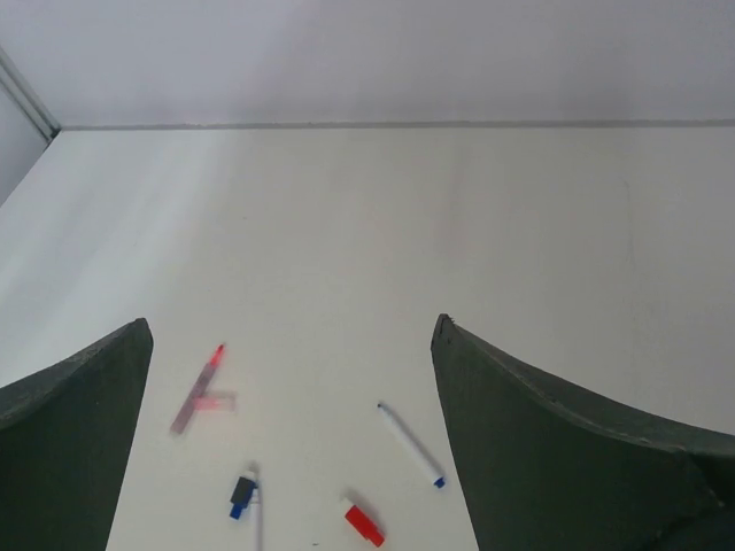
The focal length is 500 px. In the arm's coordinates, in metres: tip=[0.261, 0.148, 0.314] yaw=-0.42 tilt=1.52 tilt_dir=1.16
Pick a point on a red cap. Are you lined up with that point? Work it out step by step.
Red cap: pixel (357, 517)
Going straight down, the gripper lands at: (392, 518)
Offset right in the picture ≈ -0.026 m
Offset up in the picture ≈ 0.000 m
Picture right, in the arm's axes = (cos(yaw), sin(yaw)) = (cos(-0.42), sin(-0.42)) = (0.913, -0.408)
Picture up, in the arm's axes = (-sin(yaw), cos(yaw)) = (0.408, 0.913)
Move = offset right * picture right + offset up * picture up = -0.026 * (0.913, -0.408) + 0.000 * (0.408, 0.913) = (-0.024, 0.011) m
Goal = tip + move = (0.261, 0.148) + (-0.024, 0.011) = (0.237, 0.159) m
Distance to move = sqrt((-0.024)^2 + 0.011^2) = 0.026 m
Lined up (within 0.02 m)? 0.026 >= 0.02, so no
